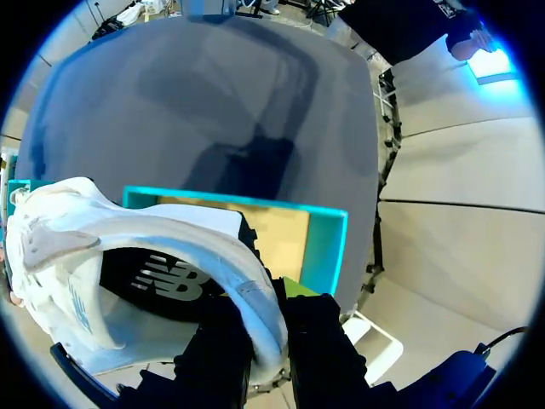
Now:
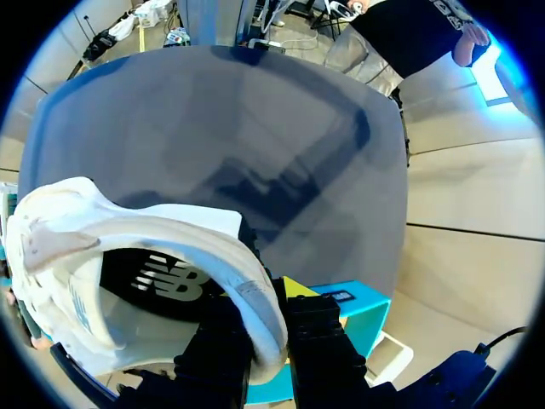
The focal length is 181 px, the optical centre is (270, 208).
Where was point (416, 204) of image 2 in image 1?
[409, 181]
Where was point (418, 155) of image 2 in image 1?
[411, 137]
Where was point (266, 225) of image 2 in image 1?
[204, 125]
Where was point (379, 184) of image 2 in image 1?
[336, 110]
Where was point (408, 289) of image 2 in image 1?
[399, 275]
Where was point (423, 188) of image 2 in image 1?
[415, 166]
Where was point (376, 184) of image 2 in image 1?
[333, 109]
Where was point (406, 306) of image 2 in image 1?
[397, 294]
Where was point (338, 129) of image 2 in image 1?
[288, 62]
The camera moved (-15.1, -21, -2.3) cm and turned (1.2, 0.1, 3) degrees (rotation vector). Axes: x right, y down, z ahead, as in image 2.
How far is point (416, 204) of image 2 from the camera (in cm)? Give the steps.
In image 1: (409, 181)
Lens distortion: too large to triangulate
Estimated depth ≈ 113.4 cm
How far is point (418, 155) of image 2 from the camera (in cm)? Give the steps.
In image 1: (411, 137)
Lens distortion: too large to triangulate
Estimated depth ≈ 132.2 cm
